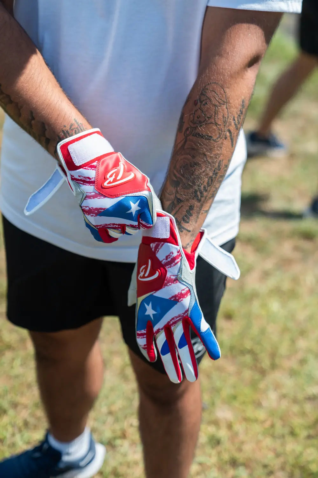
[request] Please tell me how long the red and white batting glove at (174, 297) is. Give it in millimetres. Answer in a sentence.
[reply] Lengthwise, the red and white batting glove at (174, 297) comes in at around 215 mm.
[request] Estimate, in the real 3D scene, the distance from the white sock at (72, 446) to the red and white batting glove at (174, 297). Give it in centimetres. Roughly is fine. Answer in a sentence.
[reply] The Euclidean distance from the white sock at (72, 446) to the red and white batting glove at (174, 297) measures 50 cm.
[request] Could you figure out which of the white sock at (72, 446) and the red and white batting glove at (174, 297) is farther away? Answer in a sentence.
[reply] Out of the white sock at (72, 446) and the red and white batting glove at (174, 297), the one further from the camera is the white sock.
